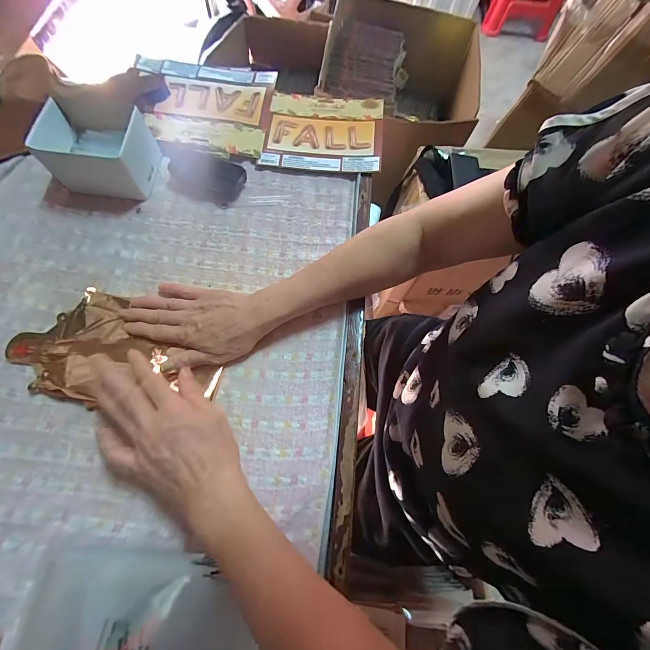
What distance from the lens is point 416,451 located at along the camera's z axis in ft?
1.18

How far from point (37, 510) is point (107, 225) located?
1.167 feet

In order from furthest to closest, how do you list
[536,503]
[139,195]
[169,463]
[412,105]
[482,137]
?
[482,137]
[412,105]
[139,195]
[169,463]
[536,503]

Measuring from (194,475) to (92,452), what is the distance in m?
0.17

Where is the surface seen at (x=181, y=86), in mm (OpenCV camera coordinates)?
(-229, -380, 500)

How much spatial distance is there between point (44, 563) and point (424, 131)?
3.410ft

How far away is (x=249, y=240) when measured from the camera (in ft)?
1.48

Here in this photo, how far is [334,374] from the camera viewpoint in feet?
1.28

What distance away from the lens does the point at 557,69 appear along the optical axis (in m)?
1.10

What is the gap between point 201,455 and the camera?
0.28 m

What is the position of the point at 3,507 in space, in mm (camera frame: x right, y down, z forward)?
(-334, 190, 326)

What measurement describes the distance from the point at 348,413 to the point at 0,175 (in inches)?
23.74

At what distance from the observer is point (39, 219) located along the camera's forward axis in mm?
441

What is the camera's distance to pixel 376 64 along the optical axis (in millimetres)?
995

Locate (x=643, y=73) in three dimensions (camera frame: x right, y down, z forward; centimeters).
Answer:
(101.0, -79.8, 99.6)

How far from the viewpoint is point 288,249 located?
1.469 feet

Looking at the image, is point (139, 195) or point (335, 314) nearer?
point (335, 314)

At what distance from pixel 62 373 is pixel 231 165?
0.35 meters

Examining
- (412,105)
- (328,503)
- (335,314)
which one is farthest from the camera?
(412,105)

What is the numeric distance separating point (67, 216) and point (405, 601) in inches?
37.07

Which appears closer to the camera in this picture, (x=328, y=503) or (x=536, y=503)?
(x=536, y=503)

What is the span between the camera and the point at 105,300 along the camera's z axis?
0.40 meters

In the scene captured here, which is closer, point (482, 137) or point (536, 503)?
point (536, 503)
